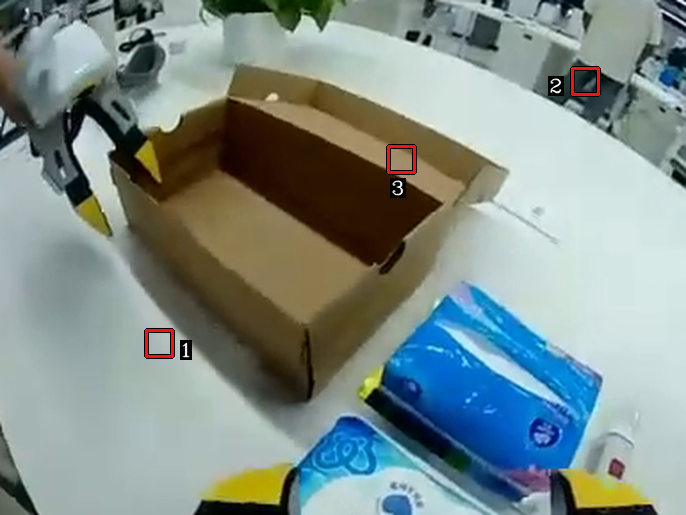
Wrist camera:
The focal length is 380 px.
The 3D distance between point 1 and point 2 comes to 278.1 centimeters.
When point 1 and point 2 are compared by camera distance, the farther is point 2.
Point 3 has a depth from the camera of 42.0 centimeters.
